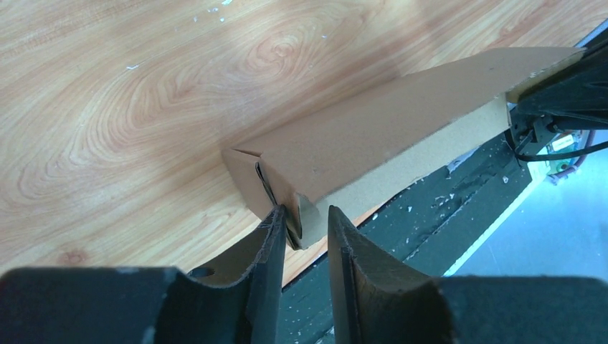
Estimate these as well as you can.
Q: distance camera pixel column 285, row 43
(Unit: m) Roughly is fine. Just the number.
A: 0.24
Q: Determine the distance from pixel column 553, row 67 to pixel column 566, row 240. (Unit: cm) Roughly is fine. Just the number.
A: 42
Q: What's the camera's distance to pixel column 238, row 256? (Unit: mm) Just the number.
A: 84
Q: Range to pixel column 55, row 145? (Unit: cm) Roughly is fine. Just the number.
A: 18
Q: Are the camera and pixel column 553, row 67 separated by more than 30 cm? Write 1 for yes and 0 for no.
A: 0
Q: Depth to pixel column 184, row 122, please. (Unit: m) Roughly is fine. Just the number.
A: 0.21
